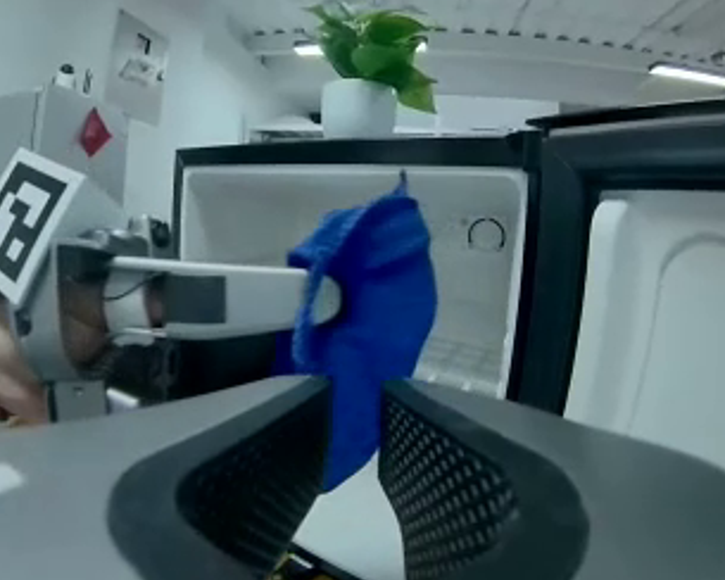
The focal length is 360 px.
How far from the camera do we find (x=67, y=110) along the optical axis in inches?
39.63

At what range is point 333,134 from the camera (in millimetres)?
388

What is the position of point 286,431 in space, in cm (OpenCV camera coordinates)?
(-1.9, 3.6, 9.0)

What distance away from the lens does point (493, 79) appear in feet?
10.560

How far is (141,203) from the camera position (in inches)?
80.44

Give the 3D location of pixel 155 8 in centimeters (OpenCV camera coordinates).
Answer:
(-136.6, -173.4, 165.0)

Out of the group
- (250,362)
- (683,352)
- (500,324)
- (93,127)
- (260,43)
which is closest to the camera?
(683,352)

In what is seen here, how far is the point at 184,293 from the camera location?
14.2cm

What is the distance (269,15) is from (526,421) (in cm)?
381.6

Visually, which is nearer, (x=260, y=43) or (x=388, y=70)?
(x=388, y=70)

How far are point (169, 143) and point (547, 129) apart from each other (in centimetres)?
265.6

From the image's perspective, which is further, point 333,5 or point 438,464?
point 333,5

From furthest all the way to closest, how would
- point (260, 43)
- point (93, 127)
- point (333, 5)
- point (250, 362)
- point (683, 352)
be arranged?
point (260, 43)
point (93, 127)
point (333, 5)
point (250, 362)
point (683, 352)

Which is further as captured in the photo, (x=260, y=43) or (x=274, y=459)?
(x=260, y=43)

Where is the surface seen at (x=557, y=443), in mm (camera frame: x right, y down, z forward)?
(43, 36, 75)

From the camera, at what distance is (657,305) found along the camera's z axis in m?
0.133

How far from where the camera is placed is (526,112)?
11.283ft

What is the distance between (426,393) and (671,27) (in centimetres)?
405.7

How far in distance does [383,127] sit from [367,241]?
0.287 metres

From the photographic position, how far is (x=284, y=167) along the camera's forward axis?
0.305m

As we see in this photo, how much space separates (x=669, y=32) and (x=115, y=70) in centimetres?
447.1

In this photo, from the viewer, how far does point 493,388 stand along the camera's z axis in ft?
1.142

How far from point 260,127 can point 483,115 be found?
8.076ft
